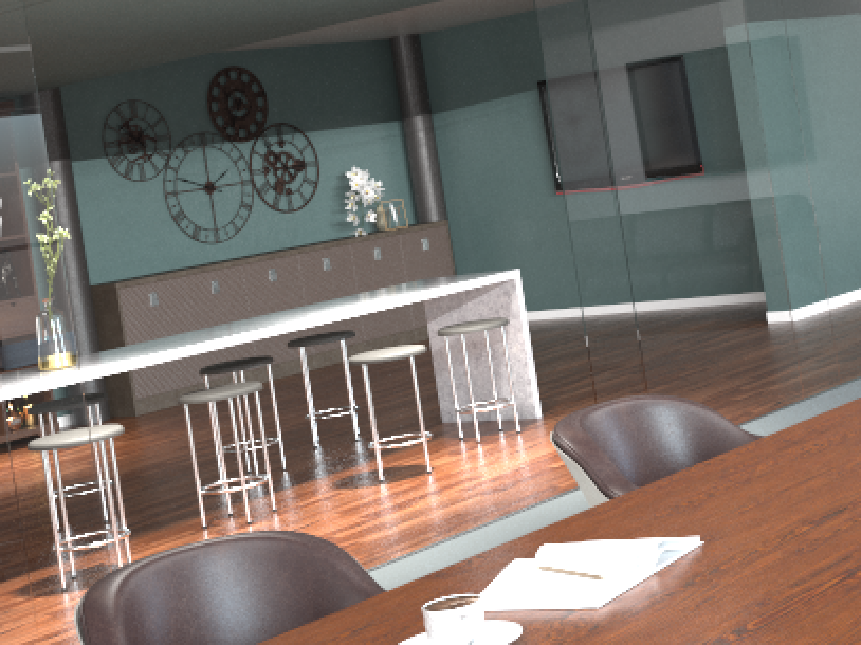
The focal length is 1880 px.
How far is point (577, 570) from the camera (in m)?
2.335
